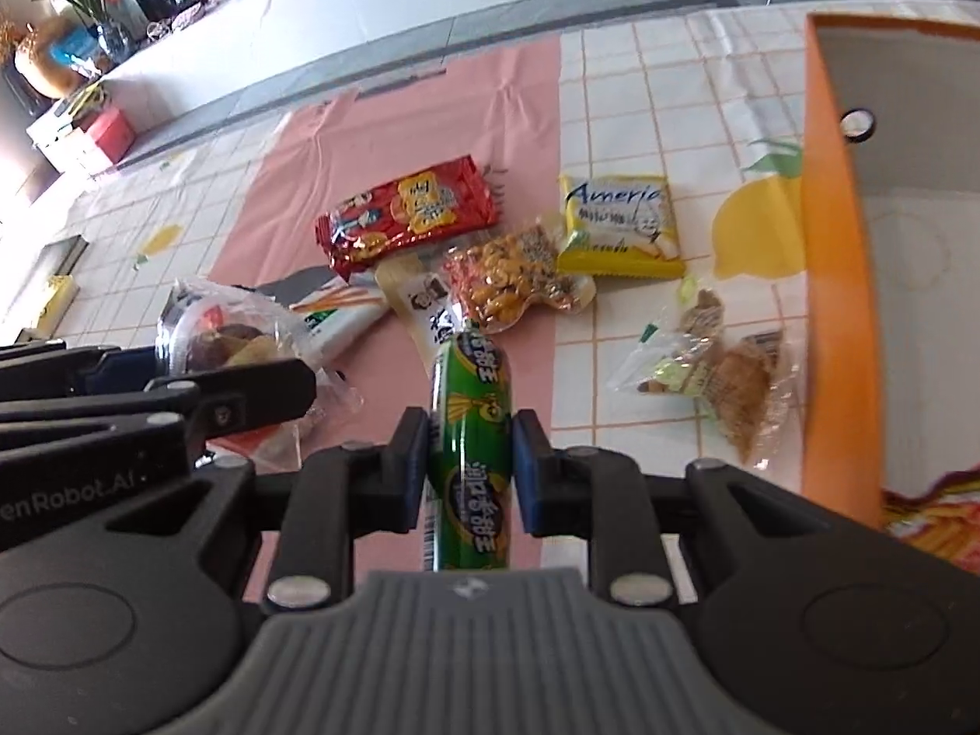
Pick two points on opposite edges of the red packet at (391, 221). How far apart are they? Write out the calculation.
Real size: about 11.9 cm
Edges: (321, 247), (487, 186)
Apparent size = sqrt((487 - 321)^2 + (247 - 186)^2) = 177 px
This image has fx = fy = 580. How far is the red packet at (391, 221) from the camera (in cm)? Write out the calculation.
Depth = focal length * real size / apparent size = 580 * 11.9 / 177 = 39.0 cm
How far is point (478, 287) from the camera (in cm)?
31.2
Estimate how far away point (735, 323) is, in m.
0.277
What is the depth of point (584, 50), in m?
0.488
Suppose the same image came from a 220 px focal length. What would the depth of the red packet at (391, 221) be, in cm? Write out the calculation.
Depth = focal length * real size / apparent size = 220 * 11.9 / 177 = 14.8 cm
